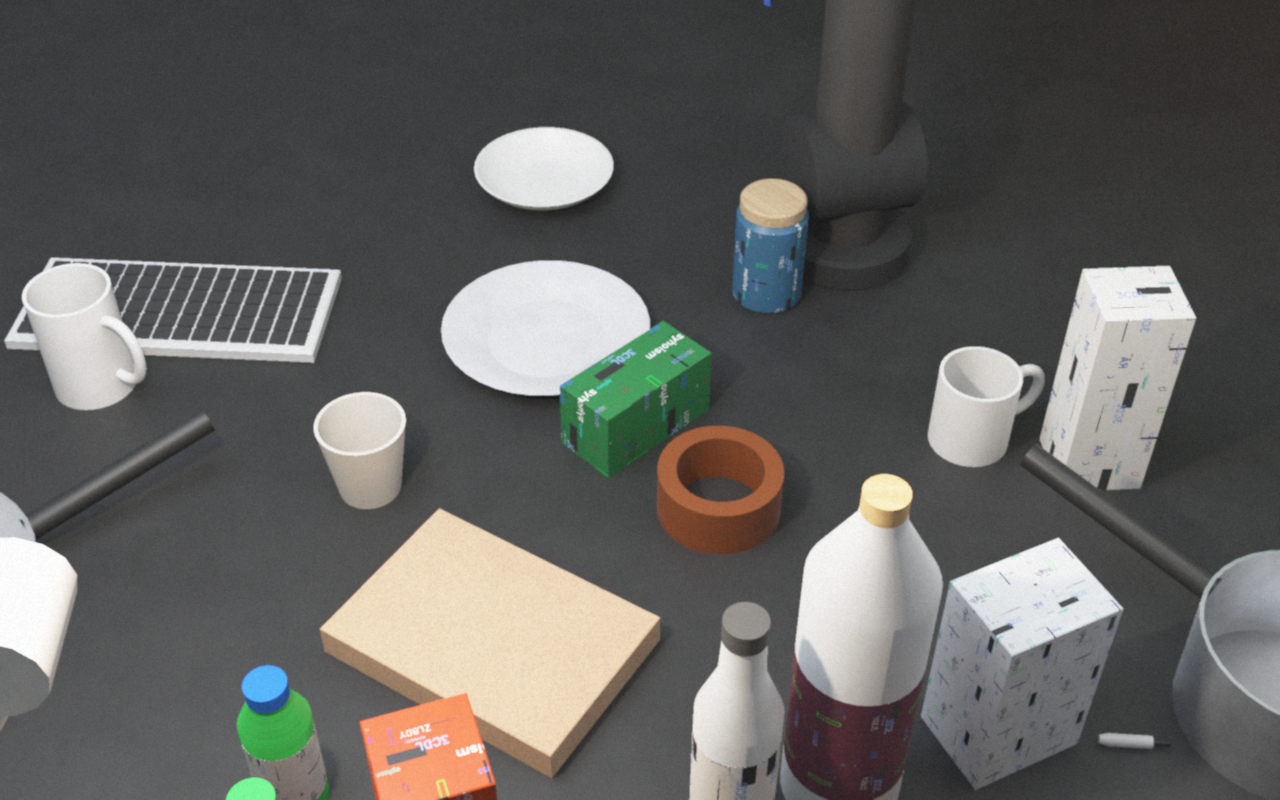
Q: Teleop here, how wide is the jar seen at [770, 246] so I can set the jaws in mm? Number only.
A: 68
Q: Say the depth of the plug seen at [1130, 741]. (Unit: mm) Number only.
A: 1158
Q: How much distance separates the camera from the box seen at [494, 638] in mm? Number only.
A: 1200
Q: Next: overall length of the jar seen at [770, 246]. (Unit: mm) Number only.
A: 131
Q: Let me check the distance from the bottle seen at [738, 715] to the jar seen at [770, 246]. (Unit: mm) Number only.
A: 600
